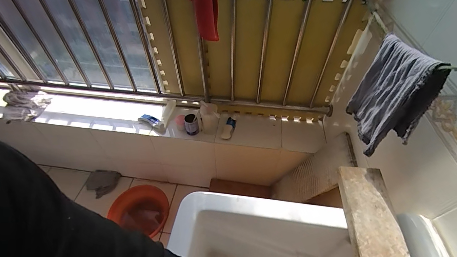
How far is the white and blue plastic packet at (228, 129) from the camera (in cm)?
110.4
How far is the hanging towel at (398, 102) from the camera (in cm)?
48.3
